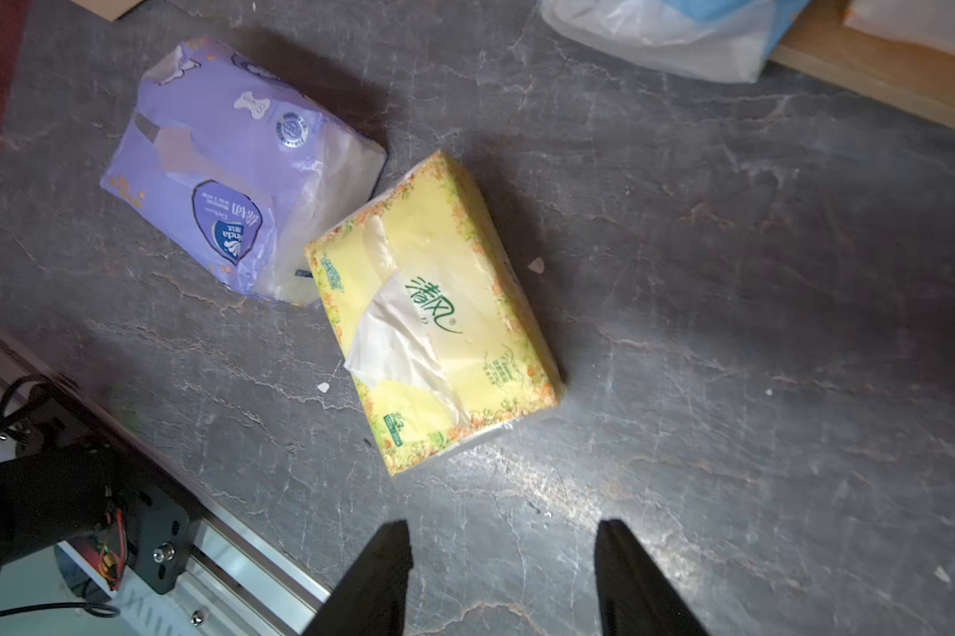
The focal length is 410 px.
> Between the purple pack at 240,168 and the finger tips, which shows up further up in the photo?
The purple pack at 240,168.
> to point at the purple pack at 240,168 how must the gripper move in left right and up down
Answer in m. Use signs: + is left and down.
0.132, -0.055
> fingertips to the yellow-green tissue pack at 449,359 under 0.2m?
Yep.
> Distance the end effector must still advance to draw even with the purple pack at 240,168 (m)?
0.155
